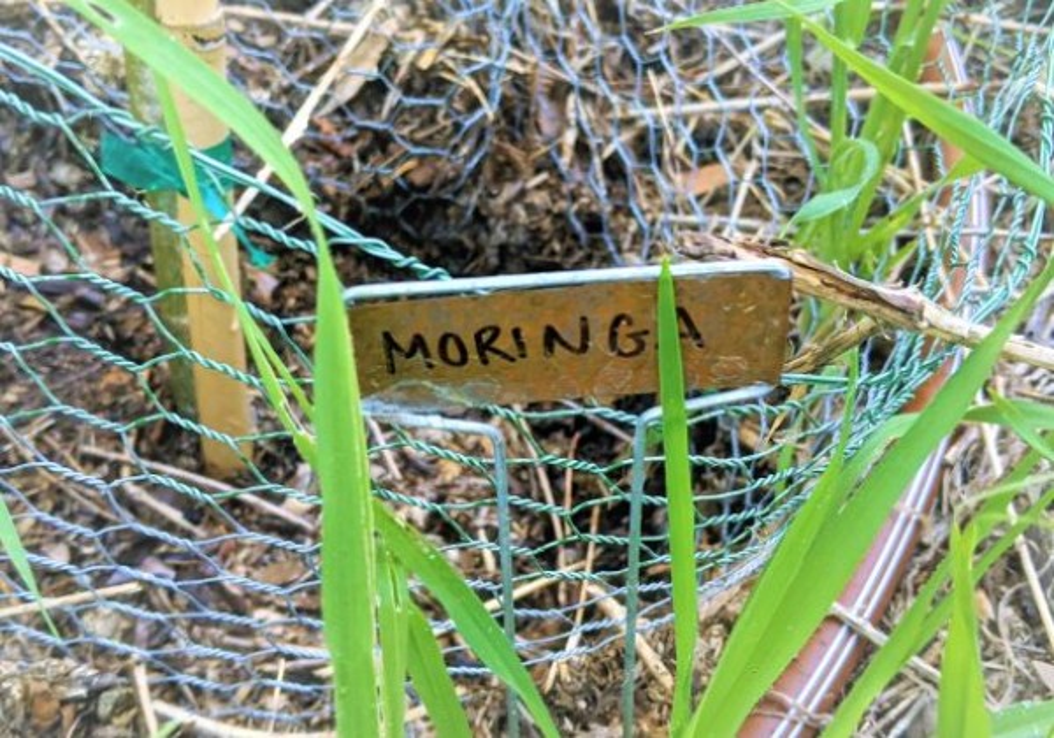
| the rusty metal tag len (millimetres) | 82 |
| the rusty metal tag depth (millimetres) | 365 |
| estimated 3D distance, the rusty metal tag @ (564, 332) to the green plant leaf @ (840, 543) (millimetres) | 68 |
